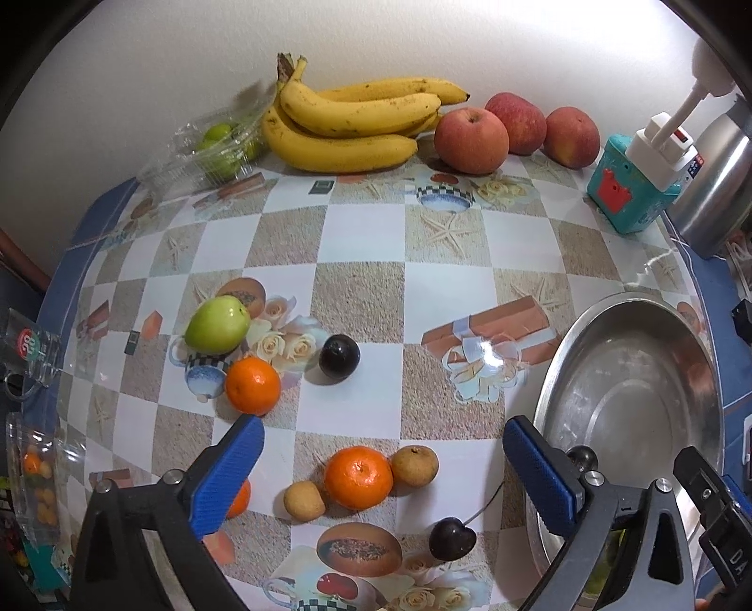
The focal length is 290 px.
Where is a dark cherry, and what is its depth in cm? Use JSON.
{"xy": [450, 537], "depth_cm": 12.7}
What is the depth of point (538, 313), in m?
0.191
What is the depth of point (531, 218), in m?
0.223
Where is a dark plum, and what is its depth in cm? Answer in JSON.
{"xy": [339, 355], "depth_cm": 16.8}
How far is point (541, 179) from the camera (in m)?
0.247
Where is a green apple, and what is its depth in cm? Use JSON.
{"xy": [217, 325], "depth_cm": 17.2}
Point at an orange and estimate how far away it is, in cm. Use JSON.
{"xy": [253, 386], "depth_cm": 15.7}
